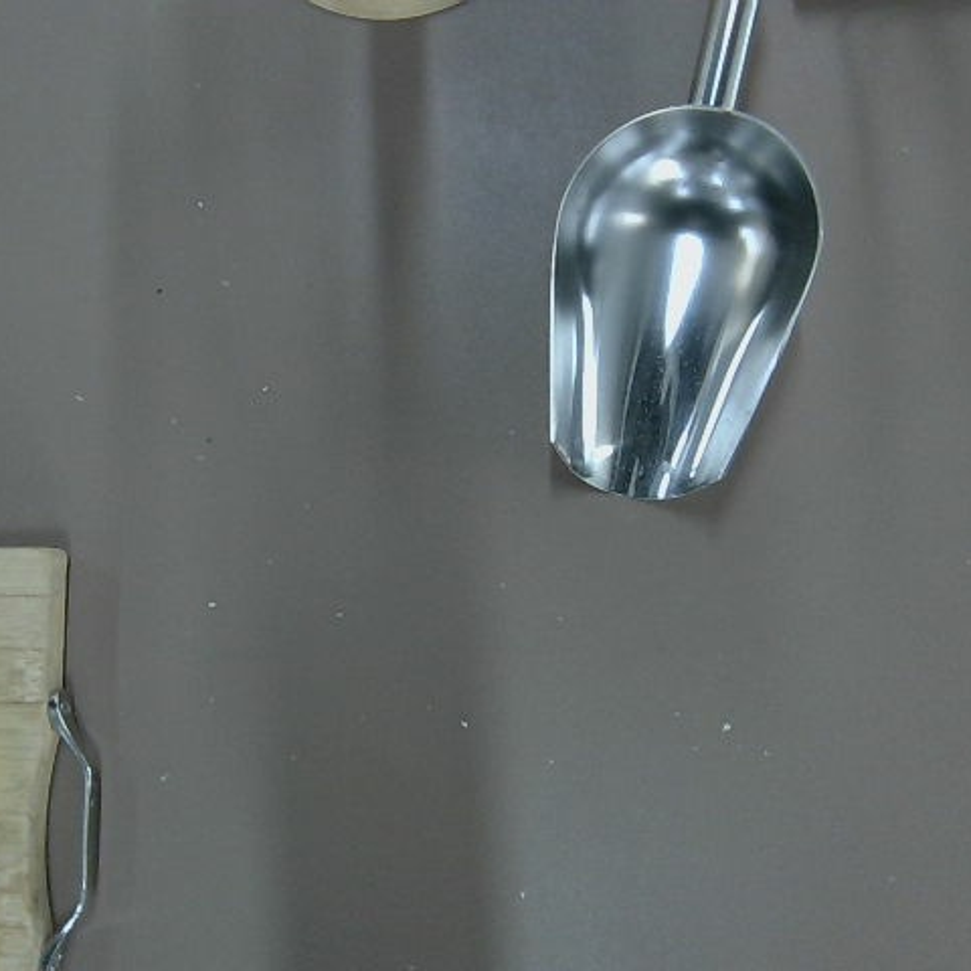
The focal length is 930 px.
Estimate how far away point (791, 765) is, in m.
0.361
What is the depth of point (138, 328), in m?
0.419
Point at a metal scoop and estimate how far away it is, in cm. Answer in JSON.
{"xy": [686, 233], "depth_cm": 36.3}
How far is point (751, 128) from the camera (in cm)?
34.2
